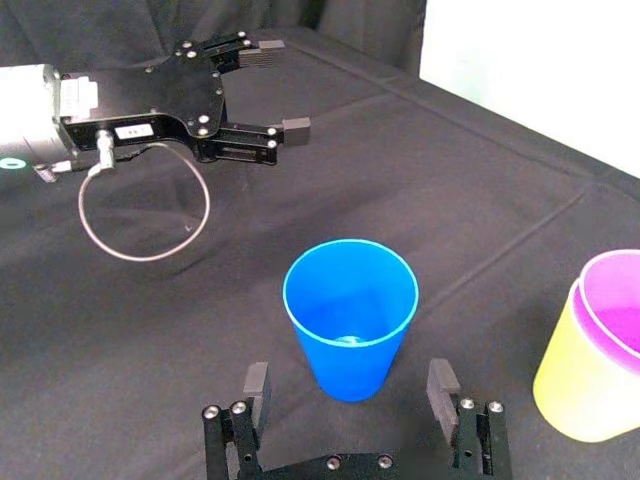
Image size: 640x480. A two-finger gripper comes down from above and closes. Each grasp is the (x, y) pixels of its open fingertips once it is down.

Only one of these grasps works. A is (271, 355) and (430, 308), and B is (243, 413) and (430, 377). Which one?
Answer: A

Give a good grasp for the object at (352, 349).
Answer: [[270, 321], [432, 322]]

